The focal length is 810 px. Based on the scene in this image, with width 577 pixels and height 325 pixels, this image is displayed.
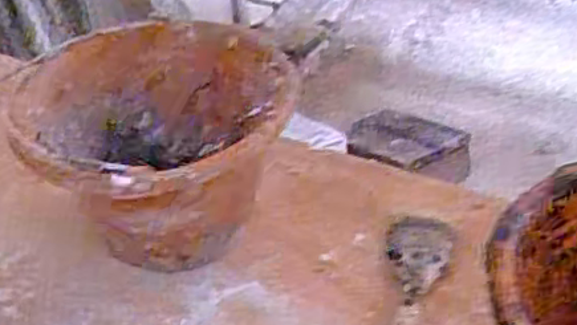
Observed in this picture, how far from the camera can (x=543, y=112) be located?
6.842 feet

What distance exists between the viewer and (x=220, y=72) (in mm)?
799

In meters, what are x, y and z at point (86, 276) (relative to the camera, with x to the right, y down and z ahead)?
(-0.190, 0.108, 0.748)

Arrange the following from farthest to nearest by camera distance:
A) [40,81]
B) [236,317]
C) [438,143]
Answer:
[438,143] > [40,81] > [236,317]

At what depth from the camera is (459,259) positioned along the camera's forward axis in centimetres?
72.4

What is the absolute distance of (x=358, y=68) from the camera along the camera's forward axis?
7.646 feet

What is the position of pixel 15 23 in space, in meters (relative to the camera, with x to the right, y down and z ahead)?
(-0.433, -0.221, 1.258)

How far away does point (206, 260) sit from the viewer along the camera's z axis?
2.454 ft

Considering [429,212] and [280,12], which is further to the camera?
[280,12]

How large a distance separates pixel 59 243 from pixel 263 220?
0.197 metres

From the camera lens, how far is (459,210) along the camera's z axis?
775 mm

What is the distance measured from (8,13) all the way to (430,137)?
93.9cm

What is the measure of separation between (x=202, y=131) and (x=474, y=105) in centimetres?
141.1

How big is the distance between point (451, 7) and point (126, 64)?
1813mm

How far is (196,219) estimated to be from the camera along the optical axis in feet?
2.369

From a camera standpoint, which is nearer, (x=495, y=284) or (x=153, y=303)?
(x=495, y=284)

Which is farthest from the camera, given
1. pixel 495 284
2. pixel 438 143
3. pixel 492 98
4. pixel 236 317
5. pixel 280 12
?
pixel 280 12

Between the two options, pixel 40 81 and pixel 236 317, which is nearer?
pixel 236 317

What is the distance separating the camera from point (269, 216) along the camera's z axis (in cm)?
78.8

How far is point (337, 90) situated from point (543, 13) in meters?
0.623

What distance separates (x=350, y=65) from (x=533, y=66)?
0.494 meters

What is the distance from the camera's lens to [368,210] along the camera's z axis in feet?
2.604

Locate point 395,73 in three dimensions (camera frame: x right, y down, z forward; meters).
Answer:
(0.298, -0.247, 2.286)
